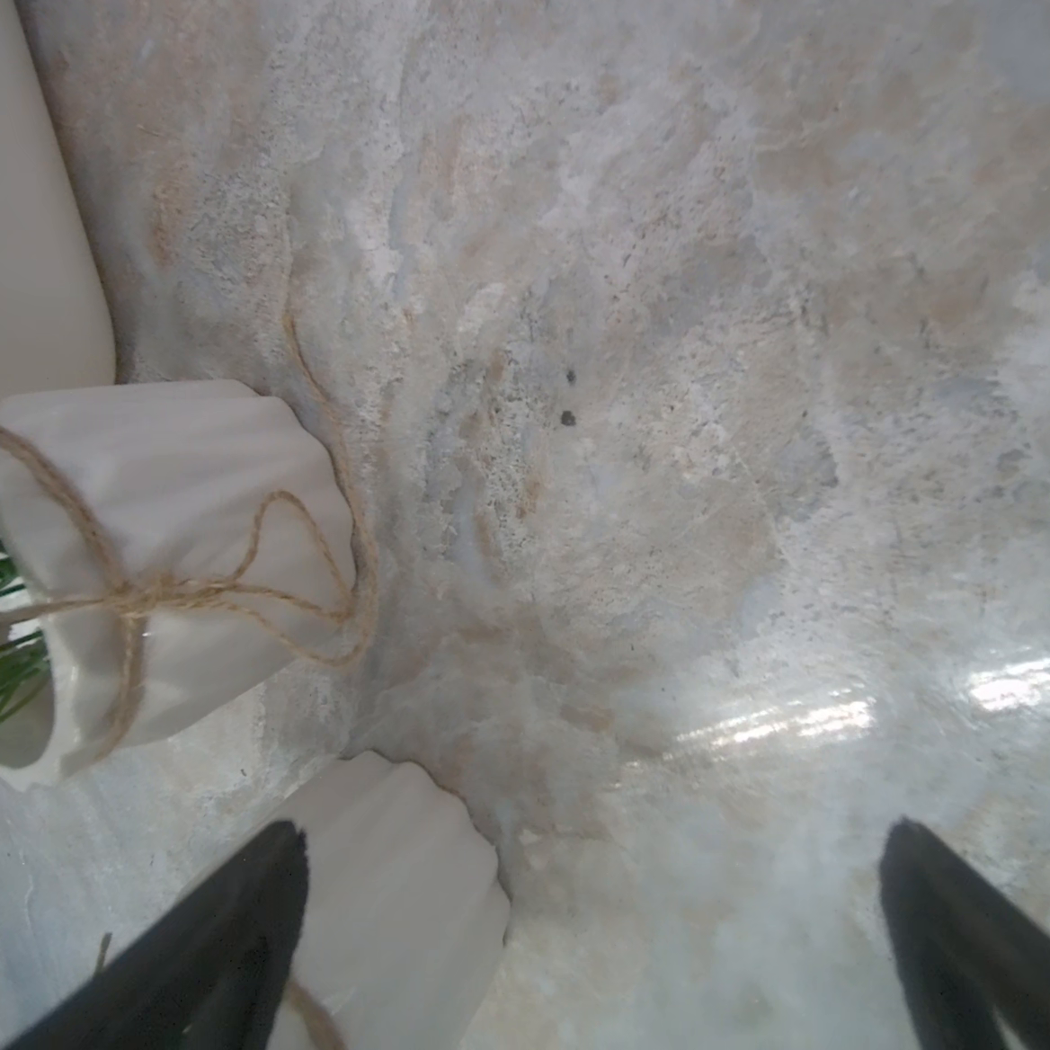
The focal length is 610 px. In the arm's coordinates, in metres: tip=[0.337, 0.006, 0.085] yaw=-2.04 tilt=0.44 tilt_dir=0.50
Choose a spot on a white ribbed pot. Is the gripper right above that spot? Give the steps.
White ribbed pot: pixel (175, 456)
Spot straight below the gripper: (717, 637)
Gap right in the picture: about -0.139 m
Gap up in the picture: about 0.047 m
Picture right, in the arm's axes = (cos(yaw), sin(yaw)) = (cos(-2.04), sin(-2.04)) = (-0.452, -0.892)
Picture up, in the arm's axes = (-sin(yaw), cos(yaw)) = (0.892, -0.452)
Move = gap right * picture right + gap up * picture up = -0.139 * (-0.452, -0.892) + 0.047 * (0.892, -0.452) = (0.105, 0.103) m
Goal = tip + move = (0.337, 0.006) + (0.105, 0.103) = (0.442, 0.109) m
Distance to move = sqrt(0.105^2 + 0.103^2) = 0.147 m
Lined up (within 0.02 m)? 0.147 >= 0.02, so no
